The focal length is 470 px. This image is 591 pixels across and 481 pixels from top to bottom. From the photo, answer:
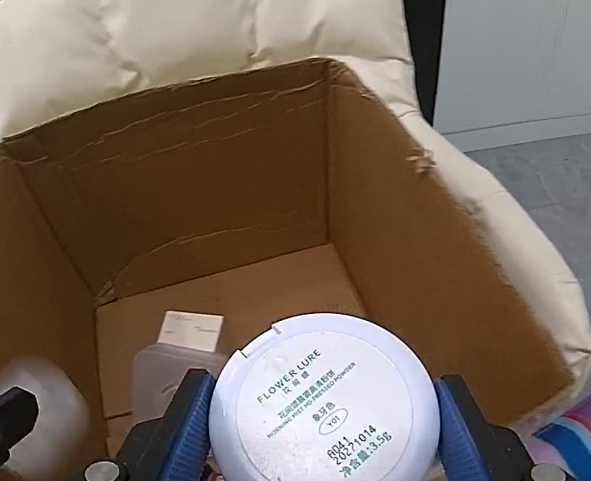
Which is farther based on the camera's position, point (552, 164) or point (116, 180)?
point (552, 164)

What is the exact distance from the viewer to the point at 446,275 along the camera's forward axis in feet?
0.870

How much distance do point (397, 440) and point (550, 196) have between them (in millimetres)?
1237

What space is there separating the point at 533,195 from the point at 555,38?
438 millimetres

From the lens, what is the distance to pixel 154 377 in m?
0.345

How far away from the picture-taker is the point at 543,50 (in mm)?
1070

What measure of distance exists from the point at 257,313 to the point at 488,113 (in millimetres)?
1022

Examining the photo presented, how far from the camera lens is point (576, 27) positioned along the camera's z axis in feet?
3.364

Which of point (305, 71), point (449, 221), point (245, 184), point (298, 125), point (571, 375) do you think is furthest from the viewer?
point (245, 184)

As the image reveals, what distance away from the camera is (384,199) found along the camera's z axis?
0.332 meters

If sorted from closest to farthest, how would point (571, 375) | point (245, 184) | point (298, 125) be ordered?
1. point (571, 375)
2. point (298, 125)
3. point (245, 184)

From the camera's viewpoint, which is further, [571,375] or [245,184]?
[245,184]

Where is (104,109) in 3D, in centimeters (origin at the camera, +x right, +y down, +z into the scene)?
(-14.6, -10.0, 33.0)

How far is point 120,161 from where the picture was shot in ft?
1.214

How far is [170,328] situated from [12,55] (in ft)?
1.121

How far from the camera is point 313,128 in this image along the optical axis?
1.312ft

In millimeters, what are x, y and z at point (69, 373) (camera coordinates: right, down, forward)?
(-183, 105, 340)

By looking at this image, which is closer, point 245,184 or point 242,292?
point 245,184

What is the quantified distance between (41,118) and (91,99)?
0.060 m

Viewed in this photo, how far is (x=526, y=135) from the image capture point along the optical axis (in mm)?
1280

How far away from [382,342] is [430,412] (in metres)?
0.022

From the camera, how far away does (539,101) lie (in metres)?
1.194

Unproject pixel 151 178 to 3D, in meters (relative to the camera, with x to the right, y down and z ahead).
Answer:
(-0.124, -0.053, 0.393)
